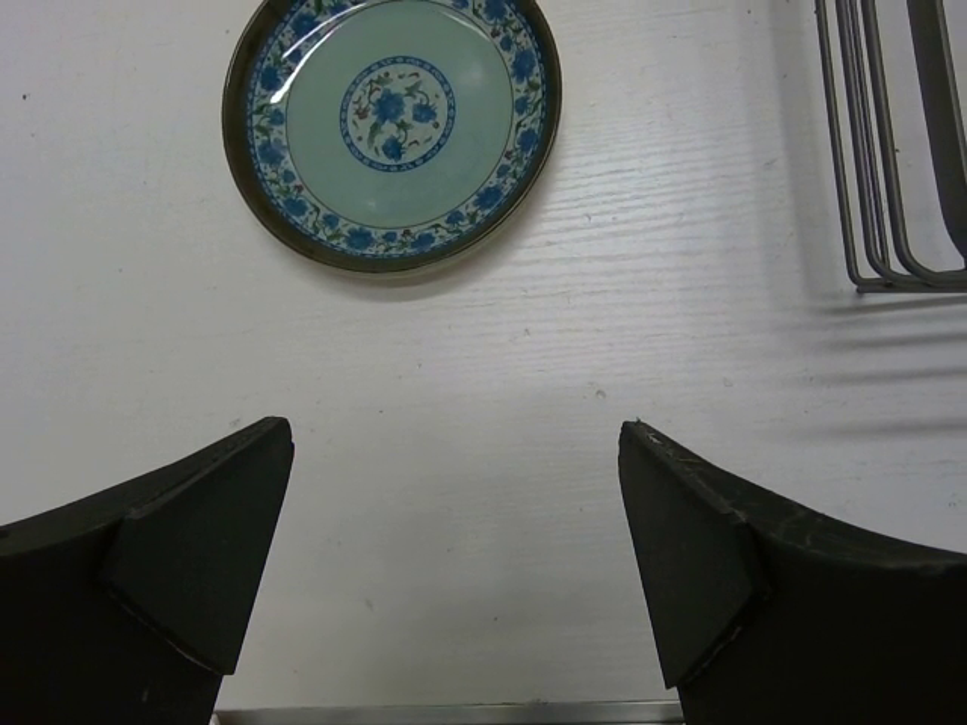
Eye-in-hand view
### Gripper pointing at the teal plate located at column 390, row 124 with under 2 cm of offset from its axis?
No

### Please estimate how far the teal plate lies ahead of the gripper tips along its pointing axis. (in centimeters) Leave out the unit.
17.3

